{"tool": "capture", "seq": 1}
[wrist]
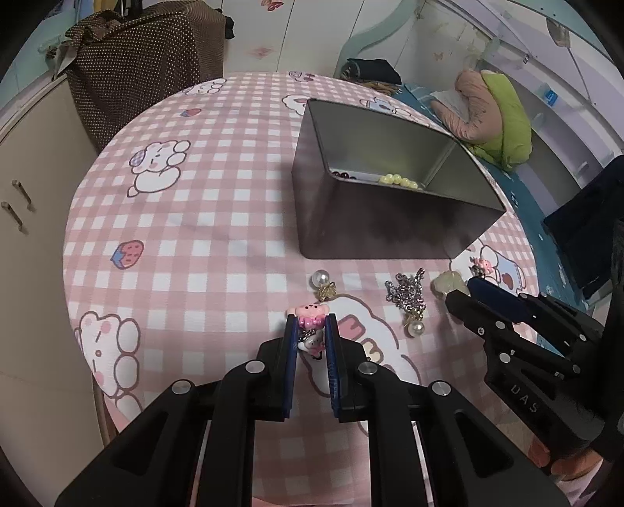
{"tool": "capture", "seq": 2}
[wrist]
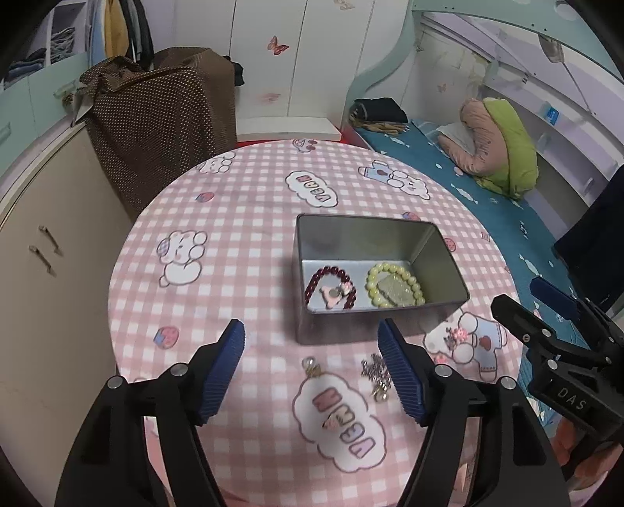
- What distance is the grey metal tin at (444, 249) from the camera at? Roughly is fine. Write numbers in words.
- eight inches
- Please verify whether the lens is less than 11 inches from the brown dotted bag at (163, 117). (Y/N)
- N
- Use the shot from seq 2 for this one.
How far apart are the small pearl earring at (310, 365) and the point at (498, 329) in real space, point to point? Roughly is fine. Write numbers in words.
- ten inches
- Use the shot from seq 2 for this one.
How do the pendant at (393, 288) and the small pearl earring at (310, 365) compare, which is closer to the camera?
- the small pearl earring
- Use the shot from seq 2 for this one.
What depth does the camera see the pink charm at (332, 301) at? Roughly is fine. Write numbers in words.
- nine inches
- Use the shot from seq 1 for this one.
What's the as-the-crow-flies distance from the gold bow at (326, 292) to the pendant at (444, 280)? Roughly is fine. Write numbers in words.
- four inches
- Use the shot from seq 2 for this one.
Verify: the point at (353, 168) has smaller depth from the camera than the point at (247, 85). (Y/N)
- Y
